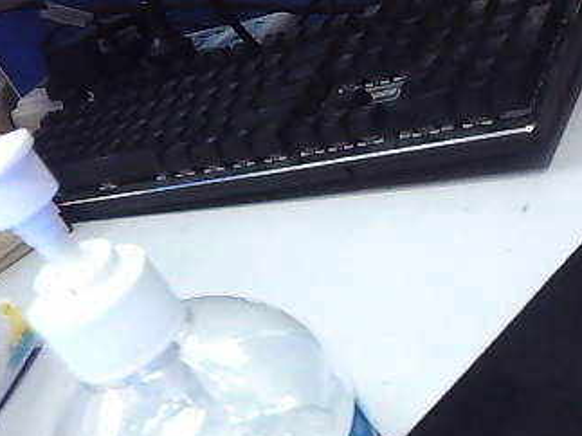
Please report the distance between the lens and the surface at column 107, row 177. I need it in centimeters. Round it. Roughly 56cm.
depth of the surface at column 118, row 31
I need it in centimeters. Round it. I'd estimate 71cm.
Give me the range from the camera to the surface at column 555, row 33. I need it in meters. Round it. The surface at column 555, row 33 sits about 0.41m away.
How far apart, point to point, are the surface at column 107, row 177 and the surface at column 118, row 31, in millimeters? Roughly 195mm.
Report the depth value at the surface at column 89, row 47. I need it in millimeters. Looks like 700mm.
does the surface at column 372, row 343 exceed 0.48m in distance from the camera No.
